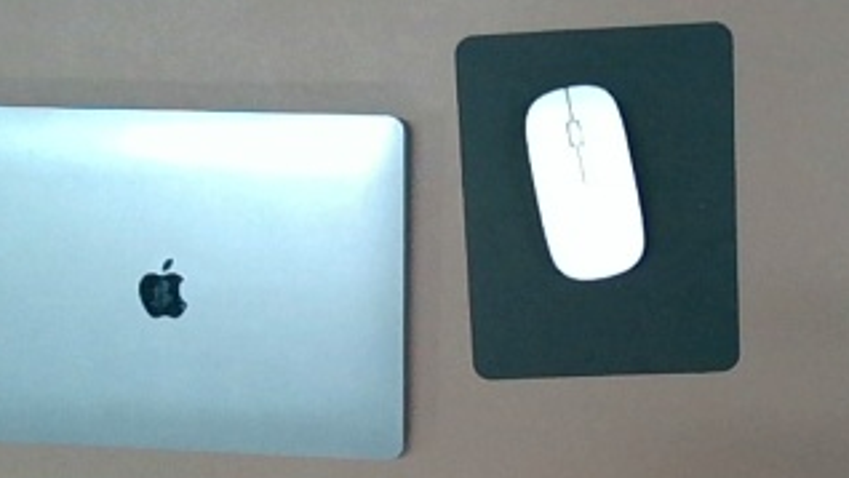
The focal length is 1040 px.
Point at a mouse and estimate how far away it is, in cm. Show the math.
Location: (575, 126)
Opposite edges: (565, 86), (603, 277)
Size in the image = sqrt((603 - 565)^2 + (277 - 86)^2) = 195 px
Actual size: about 11.4 cm
Depth = focal length * actual size / size in the image = 1040 * 11.4 / 195 = 60.8 cm
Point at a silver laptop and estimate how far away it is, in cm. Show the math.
Location: (153, 279)
Opposite edges: (156, 448), (163, 114)
Size in the image = sqrt((163 - 156)^2 + (448 - 114)^2) = 334 px
Actual size: about 21.0 cm
Depth = focal length * actual size / size in the image = 1040 * 21.0 / 334 = 65.4 cm
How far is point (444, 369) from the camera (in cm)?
64.7
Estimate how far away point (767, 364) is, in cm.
63.8
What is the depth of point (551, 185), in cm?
60.3
